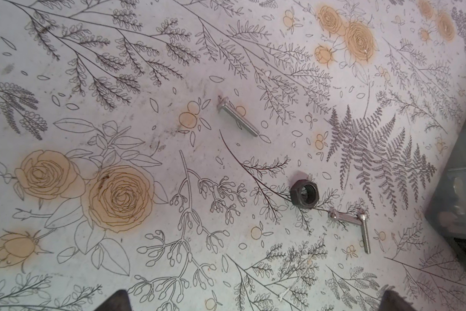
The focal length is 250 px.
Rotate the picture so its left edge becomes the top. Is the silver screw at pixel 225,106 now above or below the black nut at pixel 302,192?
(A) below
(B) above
B
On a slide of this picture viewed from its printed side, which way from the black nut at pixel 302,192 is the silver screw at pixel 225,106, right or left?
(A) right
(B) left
B
